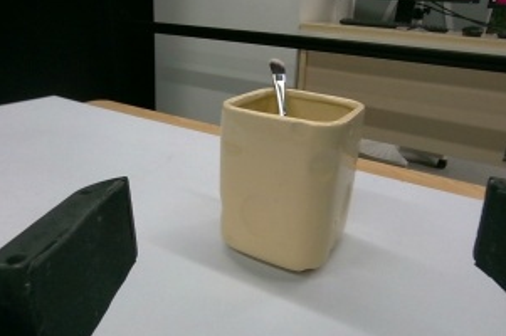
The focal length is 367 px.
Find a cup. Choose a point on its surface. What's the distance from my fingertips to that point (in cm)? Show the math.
Where the fingertips would meet: at (300, 189), depth ≈ 11.2 cm
Cup: at (291, 175), depth ≈ 21.5 cm
Ahead = object depth - fingertip depth = 21.5 - 11.2 = 10.3 cm
Right of the fingertips ≈ 0.3 cm
Down from the fingertips ≈ -0.2 cm
Total distance = √(ahead² + right² + down²) = √(10.3² + 0.3² + (-0.2)²) = 10.3 cm
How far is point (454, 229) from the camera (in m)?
0.316
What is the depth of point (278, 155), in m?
0.214
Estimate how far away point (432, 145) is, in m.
1.352
